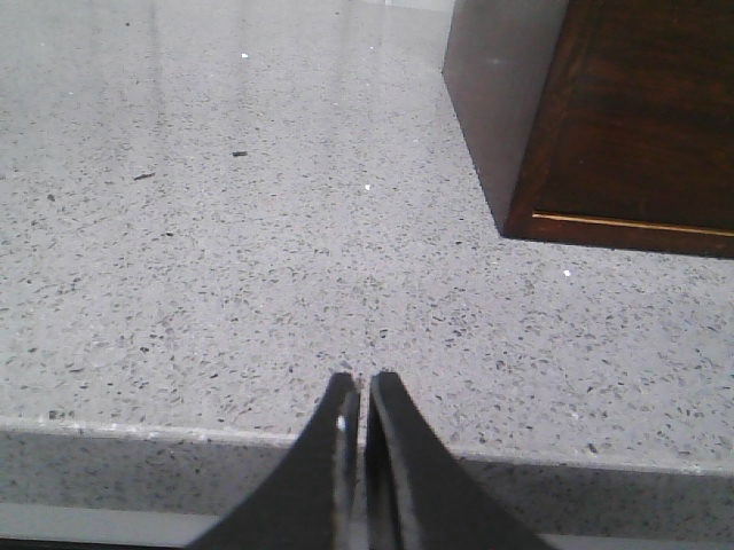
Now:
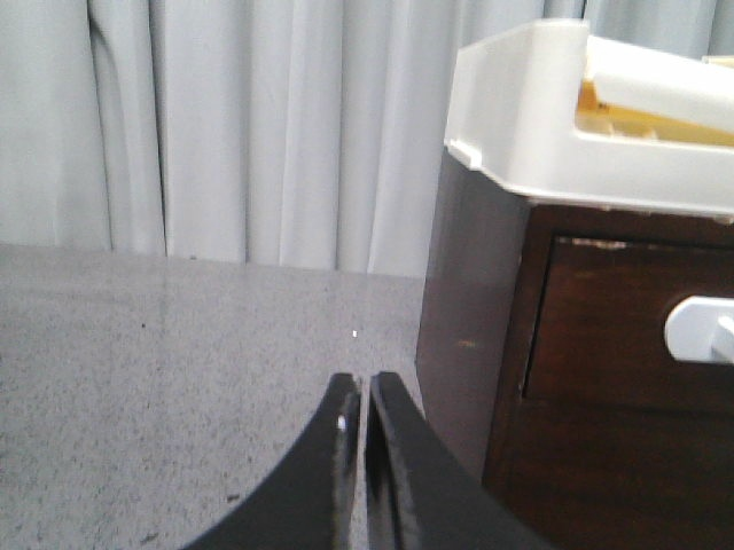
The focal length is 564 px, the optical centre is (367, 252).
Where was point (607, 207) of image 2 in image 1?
out of view
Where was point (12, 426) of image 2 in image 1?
out of view
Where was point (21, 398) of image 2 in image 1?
out of view
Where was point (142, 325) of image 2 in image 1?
[127, 24]
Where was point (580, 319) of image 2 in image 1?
out of view
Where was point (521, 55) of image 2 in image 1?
out of view
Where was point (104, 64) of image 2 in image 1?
out of view
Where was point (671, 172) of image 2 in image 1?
out of view
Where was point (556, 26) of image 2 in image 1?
out of view
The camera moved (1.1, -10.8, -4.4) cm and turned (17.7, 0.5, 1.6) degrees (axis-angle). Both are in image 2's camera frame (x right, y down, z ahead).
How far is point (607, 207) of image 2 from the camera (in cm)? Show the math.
In image 1: out of view, so can't triangulate
Estimated depth ≈ 24.4 cm
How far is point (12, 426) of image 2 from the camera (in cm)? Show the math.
In image 1: out of view, so can't triangulate
Estimated depth ≈ 40.7 cm
